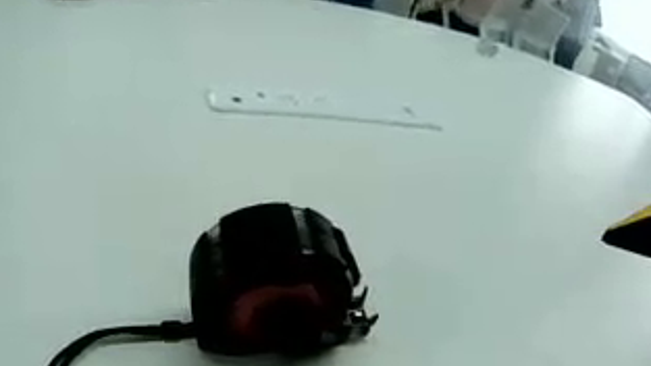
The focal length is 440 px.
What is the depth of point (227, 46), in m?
0.617
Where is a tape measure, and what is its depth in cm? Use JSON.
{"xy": [279, 277], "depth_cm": 19.9}
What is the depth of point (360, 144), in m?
0.461
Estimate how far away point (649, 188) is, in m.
0.612
